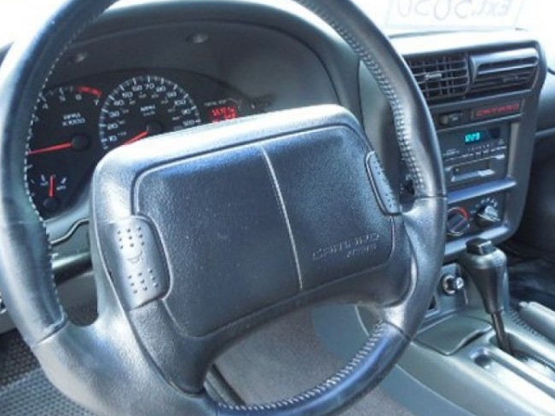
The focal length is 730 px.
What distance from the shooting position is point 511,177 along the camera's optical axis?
162 centimetres

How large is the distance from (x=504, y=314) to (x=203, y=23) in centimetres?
79

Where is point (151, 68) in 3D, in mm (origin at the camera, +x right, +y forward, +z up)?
(-213, 1242, 236)

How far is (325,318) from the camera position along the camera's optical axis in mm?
1435

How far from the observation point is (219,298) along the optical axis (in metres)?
0.78

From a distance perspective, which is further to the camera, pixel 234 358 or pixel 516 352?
pixel 234 358

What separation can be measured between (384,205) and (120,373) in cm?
39

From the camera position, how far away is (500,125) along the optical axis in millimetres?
1571

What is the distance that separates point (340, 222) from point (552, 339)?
26.2 inches

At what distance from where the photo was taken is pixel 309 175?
87cm

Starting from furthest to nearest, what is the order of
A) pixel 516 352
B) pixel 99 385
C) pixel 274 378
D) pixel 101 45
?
pixel 274 378, pixel 516 352, pixel 101 45, pixel 99 385

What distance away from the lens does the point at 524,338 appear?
1309mm

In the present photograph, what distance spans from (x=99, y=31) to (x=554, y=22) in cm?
139

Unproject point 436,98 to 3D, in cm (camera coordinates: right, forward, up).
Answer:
(31, 140, 21)

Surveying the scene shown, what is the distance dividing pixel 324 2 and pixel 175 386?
49 centimetres

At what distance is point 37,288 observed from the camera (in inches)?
26.6

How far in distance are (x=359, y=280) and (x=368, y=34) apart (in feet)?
1.04

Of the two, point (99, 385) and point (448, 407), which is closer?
point (99, 385)

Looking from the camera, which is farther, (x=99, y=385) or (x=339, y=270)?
(x=339, y=270)

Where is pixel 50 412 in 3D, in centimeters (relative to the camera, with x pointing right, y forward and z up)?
(-47, 152, -42)

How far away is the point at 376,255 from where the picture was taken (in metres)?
0.89

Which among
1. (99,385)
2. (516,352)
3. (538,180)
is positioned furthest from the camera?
(538,180)

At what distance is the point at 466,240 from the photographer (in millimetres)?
1507
